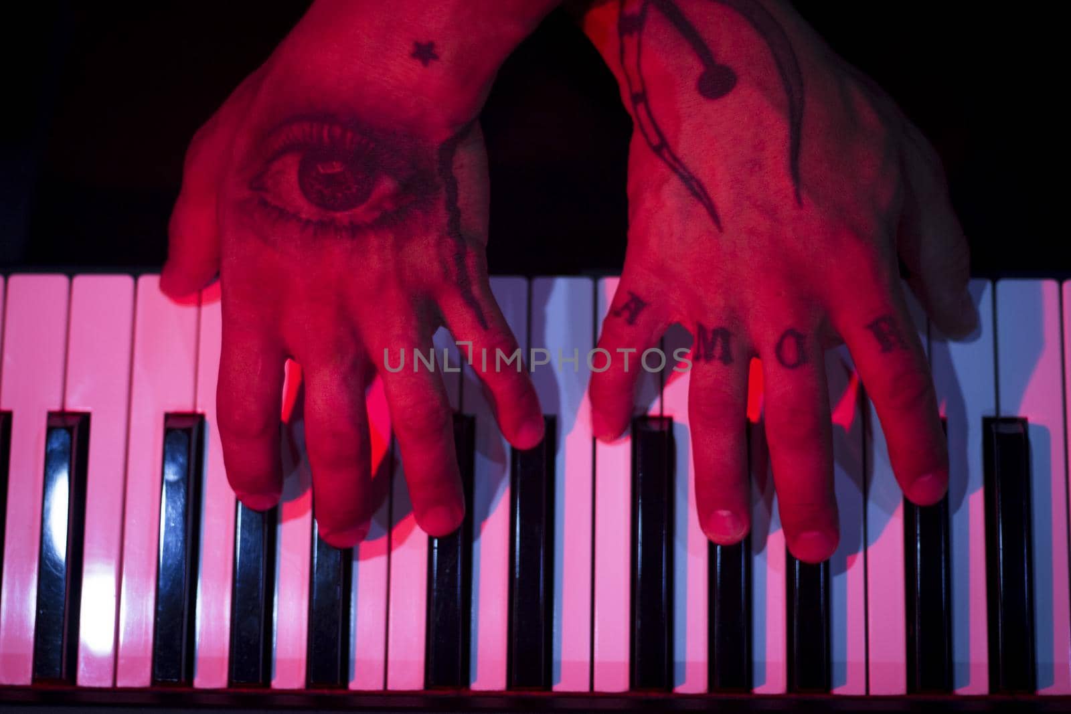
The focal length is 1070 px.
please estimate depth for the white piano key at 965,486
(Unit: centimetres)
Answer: Around 37.3 centimeters.
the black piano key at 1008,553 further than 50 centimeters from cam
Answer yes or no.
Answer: No.
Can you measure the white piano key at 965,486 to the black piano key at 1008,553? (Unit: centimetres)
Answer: Around 2.6 centimeters.
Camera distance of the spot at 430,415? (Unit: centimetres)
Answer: Around 35.4 centimeters.
